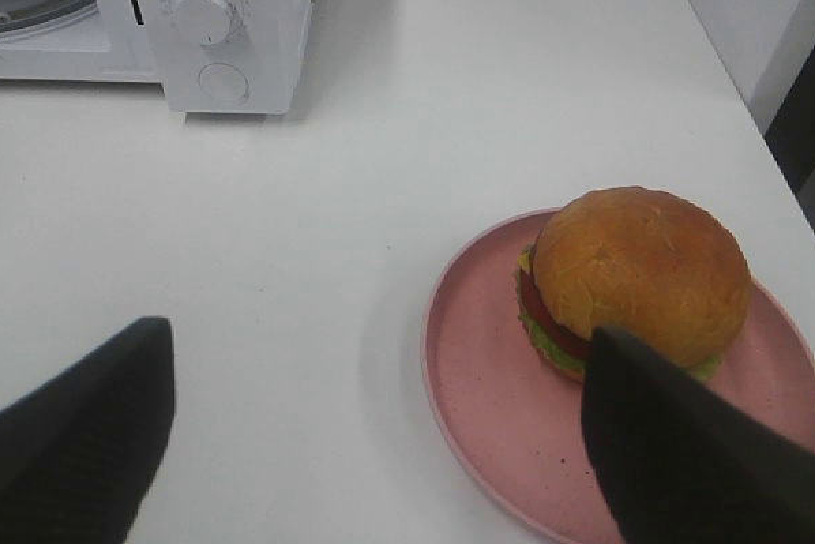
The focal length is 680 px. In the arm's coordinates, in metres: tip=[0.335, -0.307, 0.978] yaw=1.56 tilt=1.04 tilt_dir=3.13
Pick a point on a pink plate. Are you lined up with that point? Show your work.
Pink plate: pixel (495, 394)
Going straight down, the gripper lands: below the picture
Error right in the picture ≈ 0.065 m
Error up in the picture ≈ 0.091 m
Picture right, in the arm's axes = (cos(yaw), sin(yaw)) = (cos(1.56), sin(1.56)) = (0.011, 1.000)
Picture up, in the arm's axes = (-sin(yaw), cos(yaw)) = (-1.000, 0.011)
Move = error right × picture right + error up × picture up = 0.065 × (0.011, 1.000) + 0.091 × (-1.000, 0.011) = (-0.090, 0.066) m
Goal = tip + move = (0.335, -0.307) + (-0.090, 0.066) = (0.245, -0.241) m
Length of the move = √((-0.090)² + 0.066²) = 0.112 m
Lined up (within 0.02 m)? 0.112 ≥ 0.02, so no
